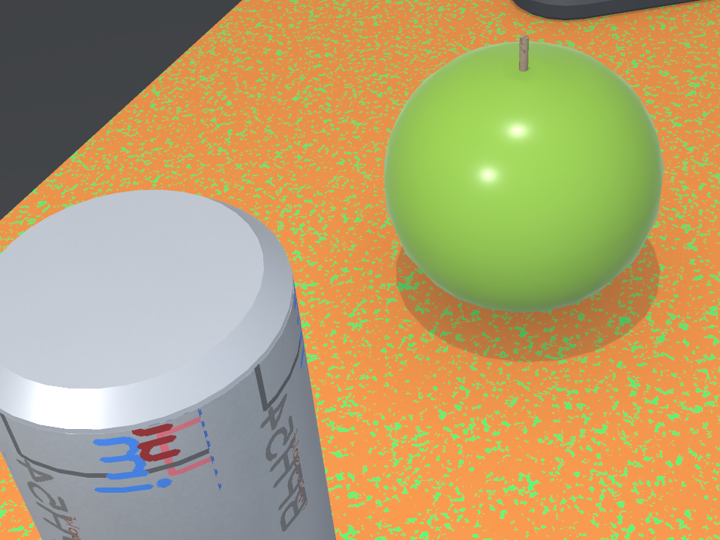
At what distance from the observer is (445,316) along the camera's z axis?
35.2 centimetres

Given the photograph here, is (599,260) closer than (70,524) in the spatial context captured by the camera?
No

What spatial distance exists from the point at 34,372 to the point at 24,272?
0.023 meters

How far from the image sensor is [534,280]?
0.311 meters

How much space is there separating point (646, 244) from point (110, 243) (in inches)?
9.10

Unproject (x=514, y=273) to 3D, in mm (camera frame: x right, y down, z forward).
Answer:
(43, 1, 310)

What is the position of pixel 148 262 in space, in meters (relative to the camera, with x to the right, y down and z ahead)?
(-0.033, -0.001, 0.177)

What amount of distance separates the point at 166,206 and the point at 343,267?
0.187 m

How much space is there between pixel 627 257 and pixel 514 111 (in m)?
0.055

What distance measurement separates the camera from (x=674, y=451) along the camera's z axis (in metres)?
0.307

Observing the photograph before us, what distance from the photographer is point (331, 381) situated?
0.336m

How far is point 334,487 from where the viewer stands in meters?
0.307

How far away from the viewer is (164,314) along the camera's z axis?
16.8cm

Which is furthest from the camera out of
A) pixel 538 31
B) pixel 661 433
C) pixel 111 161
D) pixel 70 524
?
pixel 538 31

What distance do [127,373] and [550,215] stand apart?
16.6 centimetres

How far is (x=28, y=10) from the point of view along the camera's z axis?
2058mm

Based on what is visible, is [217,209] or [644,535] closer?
[217,209]

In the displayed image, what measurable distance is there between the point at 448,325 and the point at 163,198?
17.3 centimetres

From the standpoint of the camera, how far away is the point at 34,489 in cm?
17.6

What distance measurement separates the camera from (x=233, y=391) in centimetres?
16.4

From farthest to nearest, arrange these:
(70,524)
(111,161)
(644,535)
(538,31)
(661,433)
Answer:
(538,31) → (111,161) → (661,433) → (644,535) → (70,524)

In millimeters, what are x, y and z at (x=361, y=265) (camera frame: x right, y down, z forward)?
(0, -1, 372)
